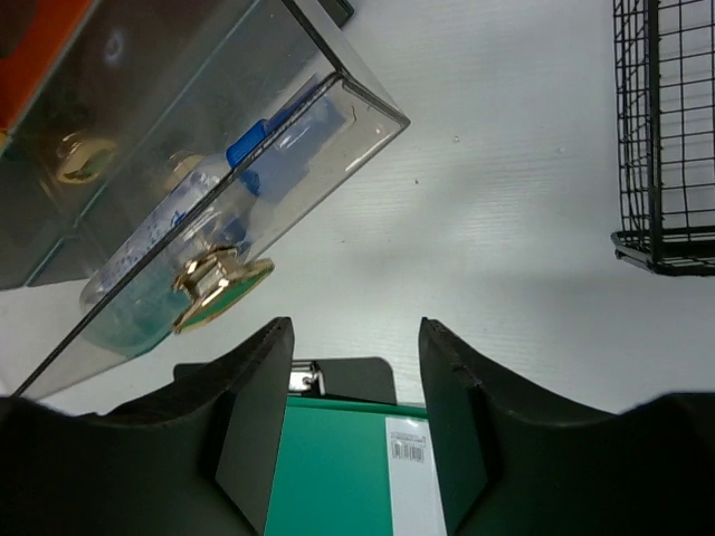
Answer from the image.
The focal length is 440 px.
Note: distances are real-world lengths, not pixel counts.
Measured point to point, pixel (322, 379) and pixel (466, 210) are 17 centimeters apart.
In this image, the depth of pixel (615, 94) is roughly 26 centimeters.
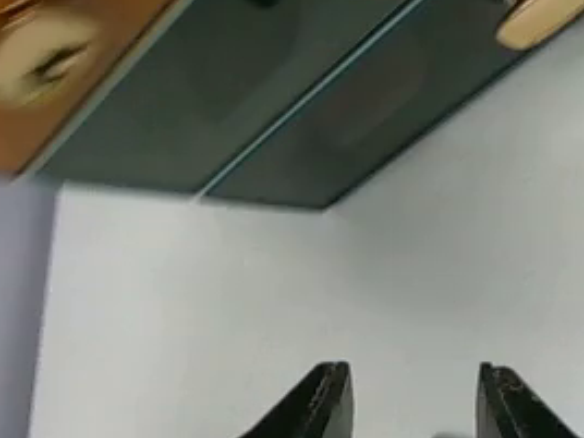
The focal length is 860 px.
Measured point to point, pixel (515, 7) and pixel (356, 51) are 6 centimeters apart.
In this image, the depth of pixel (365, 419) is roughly 42 centimeters.
